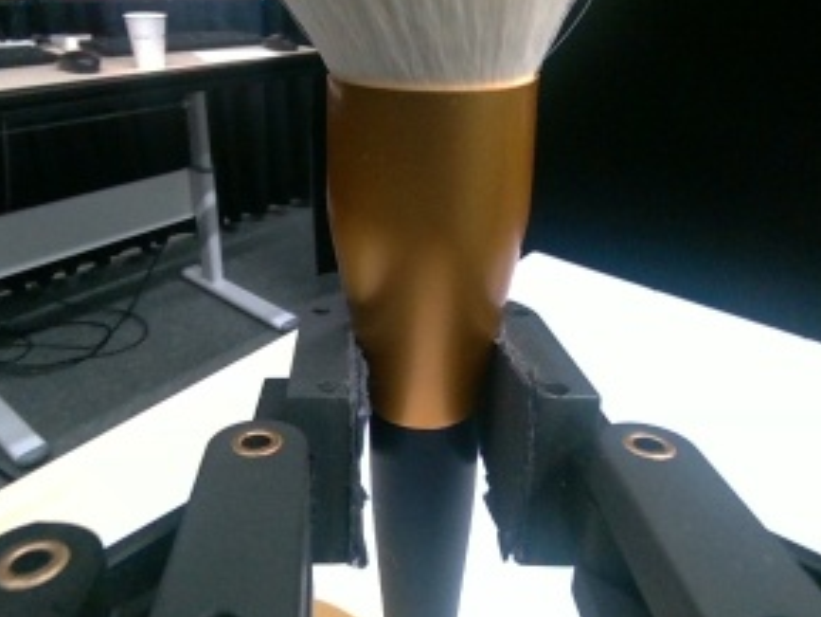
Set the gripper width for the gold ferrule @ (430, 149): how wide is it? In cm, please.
Around 2.5 centimeters, I'd say.

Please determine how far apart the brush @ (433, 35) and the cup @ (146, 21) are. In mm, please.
About 1234 millimeters apart.

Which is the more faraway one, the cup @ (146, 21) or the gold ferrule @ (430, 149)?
the cup

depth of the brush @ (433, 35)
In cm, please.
Around 6.3 centimeters.

